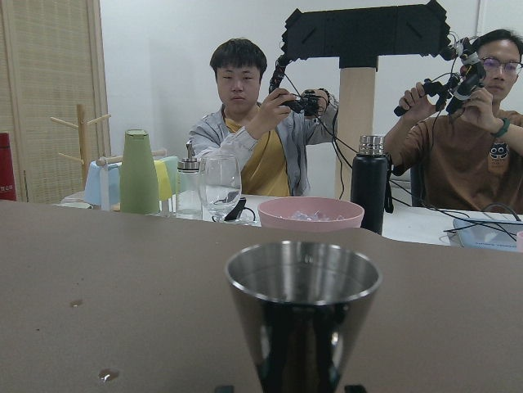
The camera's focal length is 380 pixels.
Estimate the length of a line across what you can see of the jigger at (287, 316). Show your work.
Real span: about 3.5 cm
Opposite edges: (239, 316), (364, 316)
Span in the image = 364 - 239 = 125 px
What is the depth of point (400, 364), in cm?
25.3
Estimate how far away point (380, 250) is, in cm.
46.2
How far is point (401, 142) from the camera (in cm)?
133.8
